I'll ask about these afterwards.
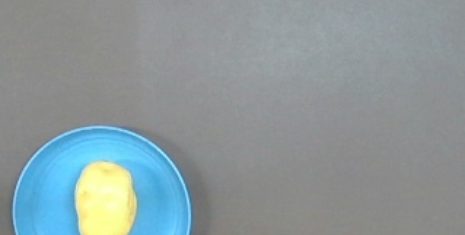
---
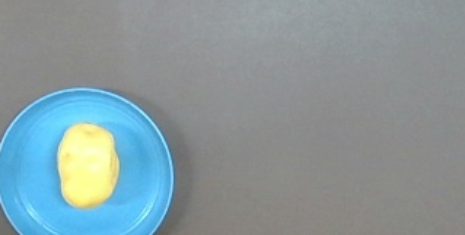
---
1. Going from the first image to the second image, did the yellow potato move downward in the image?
no
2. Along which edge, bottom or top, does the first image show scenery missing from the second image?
top
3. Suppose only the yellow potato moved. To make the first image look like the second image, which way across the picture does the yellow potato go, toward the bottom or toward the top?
toward the top
